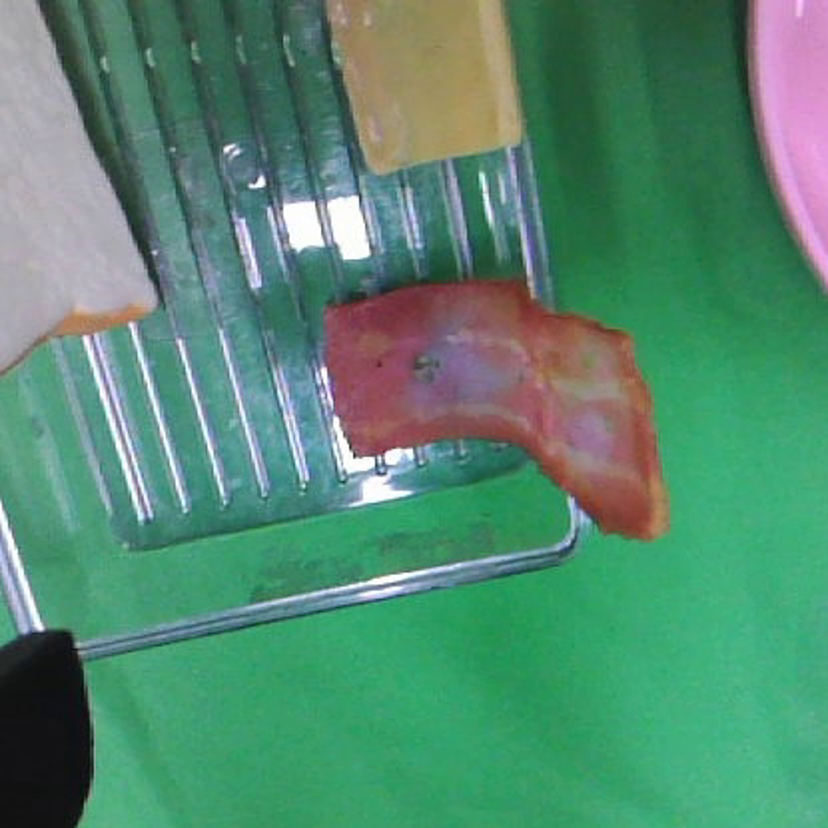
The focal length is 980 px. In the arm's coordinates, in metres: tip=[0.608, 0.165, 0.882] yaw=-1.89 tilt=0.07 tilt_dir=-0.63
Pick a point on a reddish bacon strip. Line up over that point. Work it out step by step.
Reddish bacon strip: pixel (453, 360)
Spot straight below the gripper: (454, 391)
Gap right in the picture ~ -0.001 m
Gap up in the picture ~ 0.009 m
Picture right, in the arm's axes = (cos(yaw), sin(yaw)) = (cos(-1.89), sin(-1.89)) = (-0.314, -0.949)
Picture up, in the arm's axes = (-sin(yaw), cos(yaw)) = (0.949, -0.314)
Move = gap right * picture right + gap up * picture up = -0.001 * (-0.314, -0.949) + 0.009 * (0.949, -0.314) = (0.009, -0.002) m
Goal = tip + move = (0.608, 0.165) + (0.009, -0.002) = (0.617, 0.163) m
Distance to move = sqrt(0.009**2 + (-0.002)**2) = 0.009 m
Lined up to begin with (within 0.02 m)? 0.009 < 0.02, so yes
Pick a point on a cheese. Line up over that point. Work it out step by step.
Cheese: pixel (427, 64)
Spot straight below the gripper: (454, 391)
Gap right in the picture ~ -0.009 m
Gap up in the picture ~ 0.080 m
Picture right, in the arm's axes = (cos(yaw), sin(yaw)) = (cos(-1.89), sin(-1.89)) = (-0.314, -0.949)
Picture up, in the arm's axes = (-sin(yaw), cos(yaw)) = (0.949, -0.314)
Move = gap right * picture right + gap up * picture up = -0.009 * (-0.314, -0.949) + 0.080 * (0.949, -0.314) = (0.079, -0.017) m
Goal = tip + move = (0.608, 0.165) + (0.079, -0.017) = (0.687, 0.148) m
Distance to move = sqrt(0.079**2 + (-0.017)**2) = 0.081 m
Lined up to begin with (within 0.02 m)? 0.081 >= 0.02, so no
